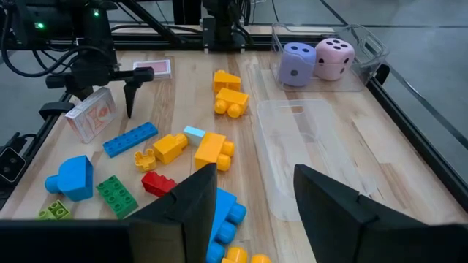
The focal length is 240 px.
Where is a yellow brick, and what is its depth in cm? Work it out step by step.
Pixel: (170, 145)
Edge pixels: (157, 156), (184, 136)
Size in pixels = √((184 - 157)² + (156 - 136)²) = 34 px
Physical size ≈ 5.9 cm
Distance = focal length · physical size / size in pixels = 240 · 5.9 / 34 = 41.6 cm
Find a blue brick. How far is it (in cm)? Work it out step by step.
Pixel: (124, 142)
Edge pixels: (106, 151), (154, 127)
Size in pixels = √((154 - 106)² + (151 - 127)²) = 54 px
Physical size ≈ 9.6 cm
Distance = focal length · physical size / size in pixels = 240 · 9.6 / 54 = 42.7 cm
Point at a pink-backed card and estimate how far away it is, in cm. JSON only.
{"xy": [159, 65], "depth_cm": 61.3}
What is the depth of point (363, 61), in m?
0.606
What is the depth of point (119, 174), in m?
0.402
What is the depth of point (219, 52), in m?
0.713
